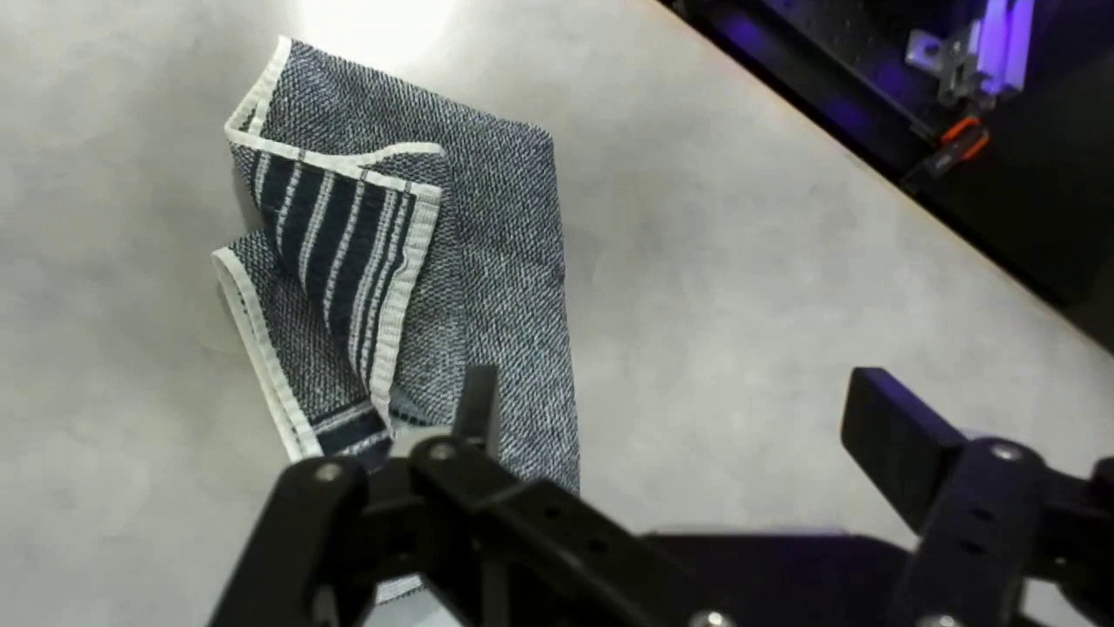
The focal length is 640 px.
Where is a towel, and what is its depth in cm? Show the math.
Pixel: (392, 284)
Endpoints: (226, 247), (563, 277)
Apparent size = √((563 - 226)² + (277 - 247)²) = 338 px
Physical size ≈ 19.8 cm
Depth = focal length · physical size / apparent size = 640 · 19.8 / 338 = 37.5 cm
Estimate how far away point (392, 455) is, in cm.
37.4
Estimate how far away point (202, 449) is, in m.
0.361
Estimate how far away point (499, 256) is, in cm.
40.4
